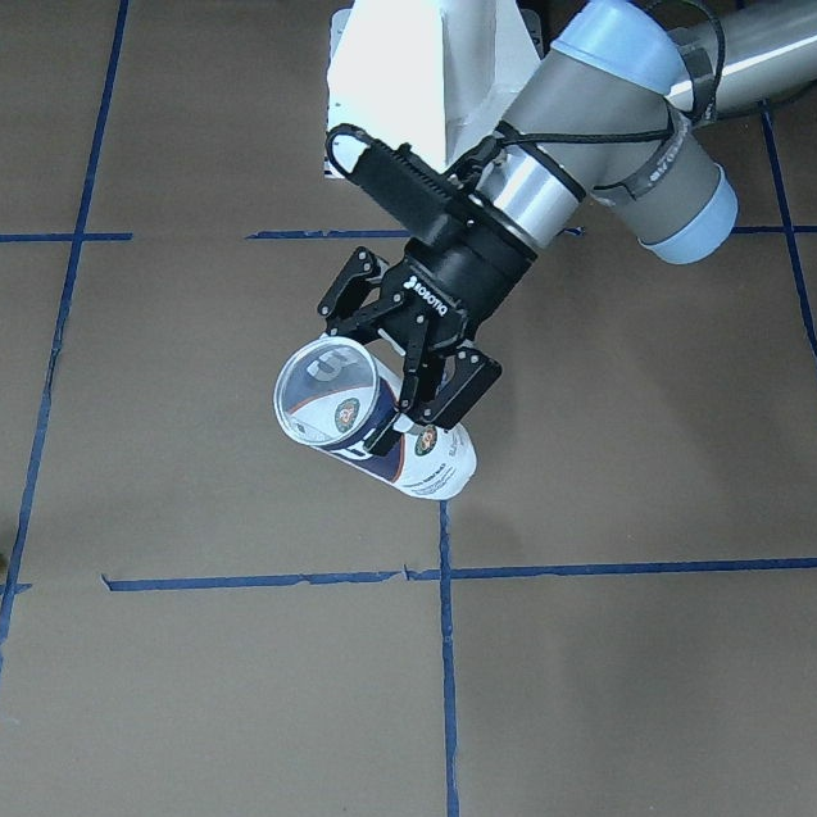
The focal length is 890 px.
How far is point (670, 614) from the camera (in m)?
0.83
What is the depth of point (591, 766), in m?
0.77
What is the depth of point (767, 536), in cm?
86.3
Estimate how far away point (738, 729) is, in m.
0.79
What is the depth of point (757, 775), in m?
0.77
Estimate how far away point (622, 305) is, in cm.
97.1
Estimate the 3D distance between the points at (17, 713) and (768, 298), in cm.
84.3
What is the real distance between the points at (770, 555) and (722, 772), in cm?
20.9
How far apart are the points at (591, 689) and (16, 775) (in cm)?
49.8
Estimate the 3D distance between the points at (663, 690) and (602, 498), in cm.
19.3
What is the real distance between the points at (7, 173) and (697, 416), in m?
0.82
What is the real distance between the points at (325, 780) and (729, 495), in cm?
46.4
